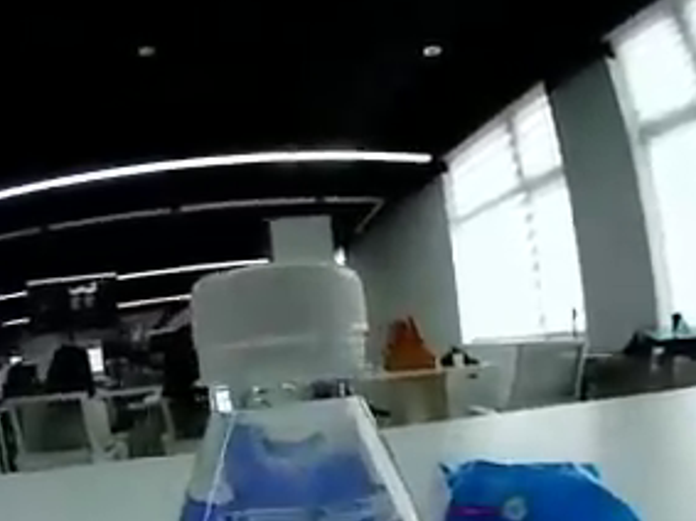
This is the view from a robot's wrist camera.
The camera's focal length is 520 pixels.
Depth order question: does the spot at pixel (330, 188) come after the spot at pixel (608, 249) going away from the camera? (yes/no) Yes
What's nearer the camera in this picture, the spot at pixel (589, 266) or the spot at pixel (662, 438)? The spot at pixel (662, 438)
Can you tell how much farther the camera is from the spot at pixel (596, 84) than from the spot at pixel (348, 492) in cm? 286 cm
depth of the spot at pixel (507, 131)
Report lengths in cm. 419 cm
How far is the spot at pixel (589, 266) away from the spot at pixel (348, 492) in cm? 340 cm
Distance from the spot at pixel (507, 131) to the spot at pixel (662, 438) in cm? 388 cm
